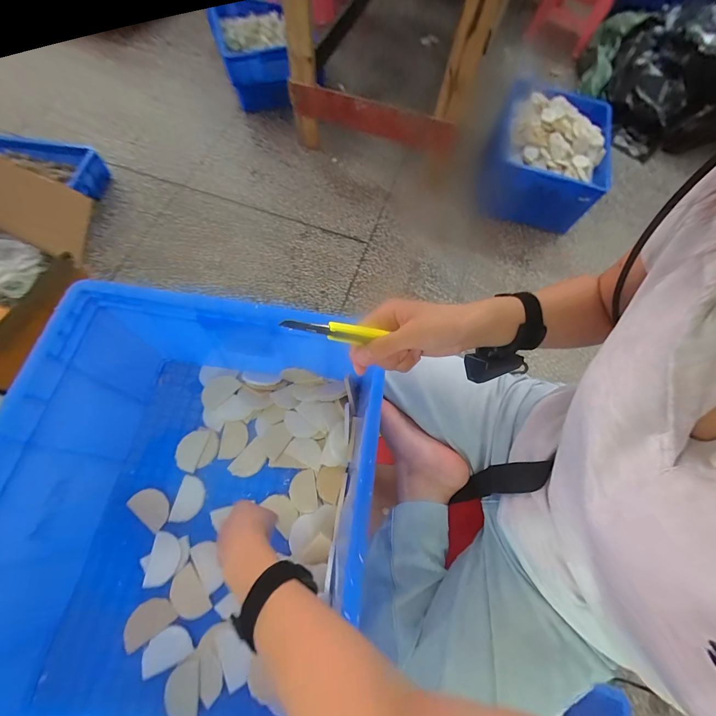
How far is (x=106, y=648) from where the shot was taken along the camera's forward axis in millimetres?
455

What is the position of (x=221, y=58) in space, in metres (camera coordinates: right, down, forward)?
(-0.457, -1.004, 1.086)

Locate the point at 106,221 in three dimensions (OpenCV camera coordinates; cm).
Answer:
(-89.8, -48.8, 115.4)

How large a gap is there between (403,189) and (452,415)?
1229 mm

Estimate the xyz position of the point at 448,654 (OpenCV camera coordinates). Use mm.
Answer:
(99, 325, 354)

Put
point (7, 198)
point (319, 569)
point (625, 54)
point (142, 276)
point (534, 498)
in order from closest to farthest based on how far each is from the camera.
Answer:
point (534, 498) → point (319, 569) → point (7, 198) → point (142, 276) → point (625, 54)

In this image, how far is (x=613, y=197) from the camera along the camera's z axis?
1.348 meters

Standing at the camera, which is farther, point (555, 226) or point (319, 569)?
point (555, 226)

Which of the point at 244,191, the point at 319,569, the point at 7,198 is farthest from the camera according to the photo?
the point at 244,191

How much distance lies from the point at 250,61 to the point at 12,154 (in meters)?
0.837

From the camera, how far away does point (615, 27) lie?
148.2 cm

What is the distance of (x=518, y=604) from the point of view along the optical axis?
14.87 inches

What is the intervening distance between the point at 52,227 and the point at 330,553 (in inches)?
42.50

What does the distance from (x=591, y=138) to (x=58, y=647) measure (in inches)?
73.15

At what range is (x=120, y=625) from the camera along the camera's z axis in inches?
18.69

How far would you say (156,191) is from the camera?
1182 mm

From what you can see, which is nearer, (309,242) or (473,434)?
(473,434)

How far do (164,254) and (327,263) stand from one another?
0.562 metres

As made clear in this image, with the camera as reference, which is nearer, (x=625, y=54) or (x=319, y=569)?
(x=319, y=569)

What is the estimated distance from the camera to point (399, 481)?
18.81 inches

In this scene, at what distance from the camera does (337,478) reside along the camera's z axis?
21.39 inches

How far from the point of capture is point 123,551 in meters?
0.513

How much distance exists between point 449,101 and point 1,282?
1352 millimetres
